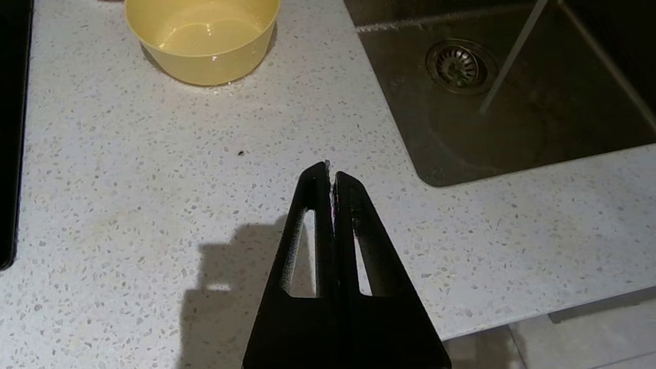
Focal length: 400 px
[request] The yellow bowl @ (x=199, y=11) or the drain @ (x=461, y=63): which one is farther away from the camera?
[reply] the drain
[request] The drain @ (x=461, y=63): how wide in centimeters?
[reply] approx. 11.0 cm
